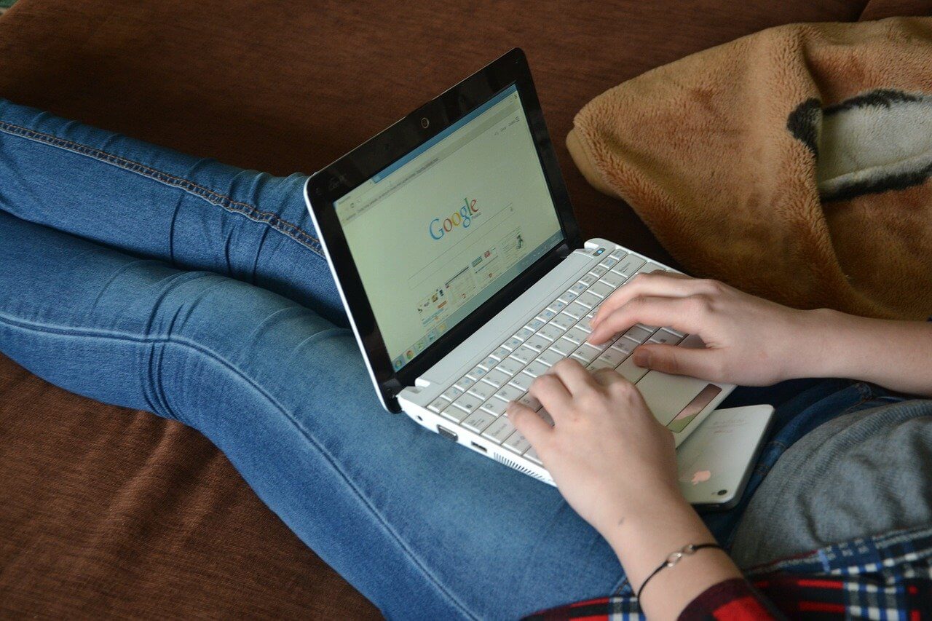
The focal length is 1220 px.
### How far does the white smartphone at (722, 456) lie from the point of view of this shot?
Roughly 875 mm.

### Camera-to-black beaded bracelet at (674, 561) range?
Roughly 766 mm.

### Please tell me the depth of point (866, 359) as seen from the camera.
Roughly 896 mm.

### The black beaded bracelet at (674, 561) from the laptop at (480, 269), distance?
Roughly 305 mm.

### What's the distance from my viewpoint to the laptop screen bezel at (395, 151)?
Roughly 906 mm.

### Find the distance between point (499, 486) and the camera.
Roughly 866 mm.

